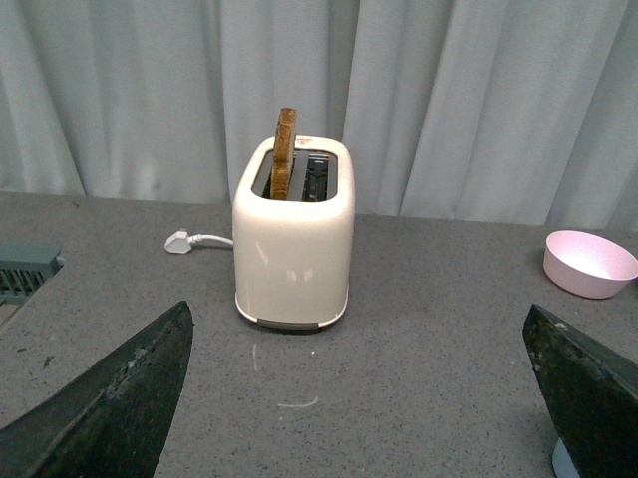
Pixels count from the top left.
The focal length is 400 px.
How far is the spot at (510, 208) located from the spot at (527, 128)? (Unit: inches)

5.6 inches

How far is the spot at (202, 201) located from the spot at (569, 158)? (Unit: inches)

25.2 inches

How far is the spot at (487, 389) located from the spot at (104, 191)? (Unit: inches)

27.5 inches

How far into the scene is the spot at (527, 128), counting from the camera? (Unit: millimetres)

615 millimetres

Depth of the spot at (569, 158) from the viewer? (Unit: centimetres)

66.5 centimetres

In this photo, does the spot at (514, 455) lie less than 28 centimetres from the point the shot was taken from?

nope

